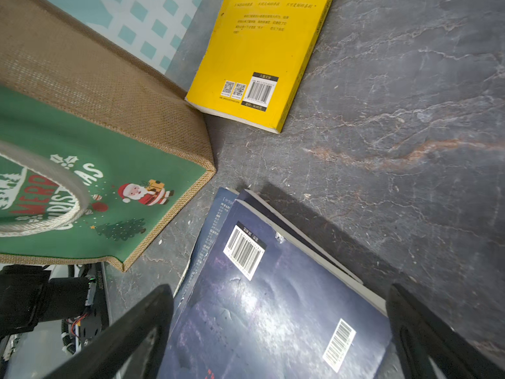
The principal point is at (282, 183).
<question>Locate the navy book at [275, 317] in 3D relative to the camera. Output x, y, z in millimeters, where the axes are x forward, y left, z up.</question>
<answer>149, 3, -89</answer>
